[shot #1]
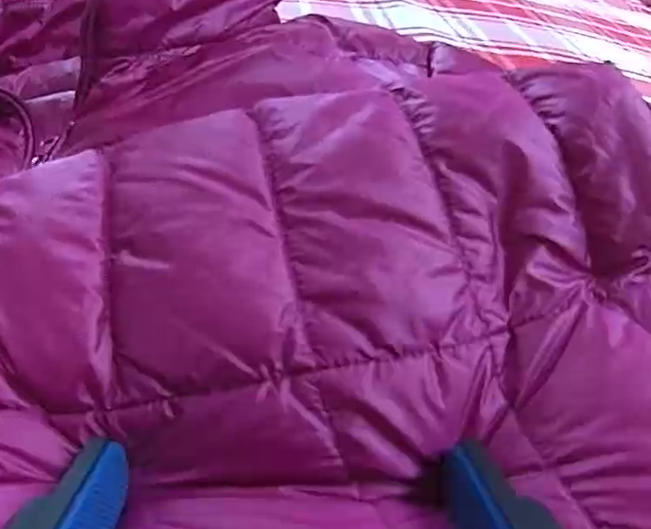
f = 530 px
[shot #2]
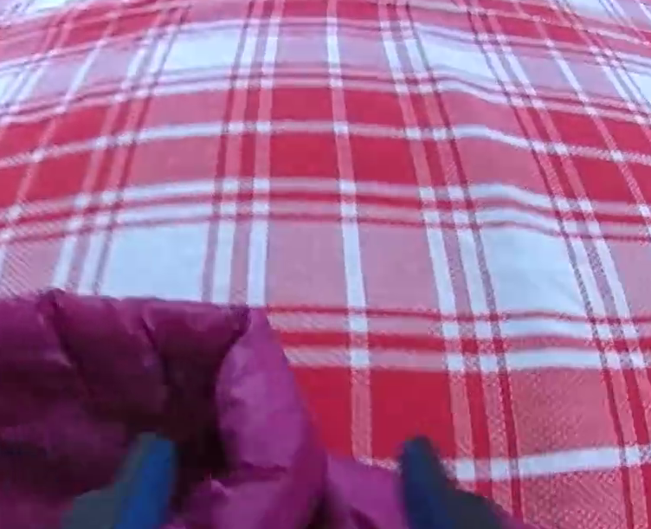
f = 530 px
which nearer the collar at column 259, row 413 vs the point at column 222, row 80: the collar at column 259, row 413
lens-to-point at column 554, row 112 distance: 11.7 inches
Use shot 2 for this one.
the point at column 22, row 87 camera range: 12.1 inches
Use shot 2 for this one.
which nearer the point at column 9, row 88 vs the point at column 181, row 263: the point at column 181, row 263
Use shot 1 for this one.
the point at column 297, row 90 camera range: 7.2 inches
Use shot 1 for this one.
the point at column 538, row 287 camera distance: 5.2 inches
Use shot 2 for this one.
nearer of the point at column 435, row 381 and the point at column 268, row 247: the point at column 435, row 381
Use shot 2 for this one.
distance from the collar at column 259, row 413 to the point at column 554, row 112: 10.6 inches
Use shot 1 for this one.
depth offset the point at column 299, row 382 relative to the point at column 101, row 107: -3.3 inches
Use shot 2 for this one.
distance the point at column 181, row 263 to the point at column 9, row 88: 8.5 inches
